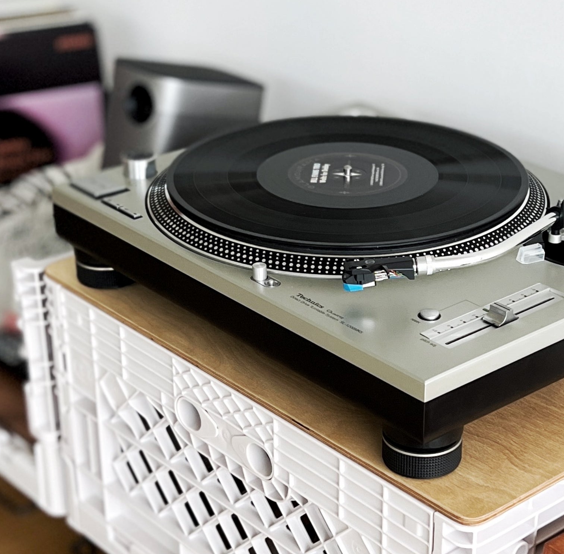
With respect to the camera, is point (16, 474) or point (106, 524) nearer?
point (106, 524)

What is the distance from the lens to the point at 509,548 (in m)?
0.84

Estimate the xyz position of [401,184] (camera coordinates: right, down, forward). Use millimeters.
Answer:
(99, -76, 1014)

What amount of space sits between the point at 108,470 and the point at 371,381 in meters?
0.44

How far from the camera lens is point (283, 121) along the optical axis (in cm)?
117

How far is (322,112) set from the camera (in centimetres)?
148

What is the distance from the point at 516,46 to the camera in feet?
3.97

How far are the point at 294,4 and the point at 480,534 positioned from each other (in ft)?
2.72

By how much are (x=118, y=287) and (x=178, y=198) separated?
154 mm

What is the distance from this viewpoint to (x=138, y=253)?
3.33 ft

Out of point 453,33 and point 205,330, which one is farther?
point 453,33

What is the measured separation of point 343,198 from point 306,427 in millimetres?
193

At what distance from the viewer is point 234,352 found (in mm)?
1005

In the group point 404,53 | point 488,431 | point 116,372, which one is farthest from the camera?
point 404,53

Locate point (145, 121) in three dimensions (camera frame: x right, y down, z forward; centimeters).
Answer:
(-16, -18, 144)

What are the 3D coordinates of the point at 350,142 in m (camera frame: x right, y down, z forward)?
(0.06, -0.12, 1.12)

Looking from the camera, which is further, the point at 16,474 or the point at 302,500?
the point at 16,474

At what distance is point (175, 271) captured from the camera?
0.98m

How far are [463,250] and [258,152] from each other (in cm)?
25

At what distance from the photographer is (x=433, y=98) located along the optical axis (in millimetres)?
1319

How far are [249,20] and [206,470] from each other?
0.67m

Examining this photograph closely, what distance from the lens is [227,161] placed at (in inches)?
42.3

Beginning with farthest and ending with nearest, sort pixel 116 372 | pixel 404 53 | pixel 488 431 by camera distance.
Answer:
pixel 404 53, pixel 116 372, pixel 488 431
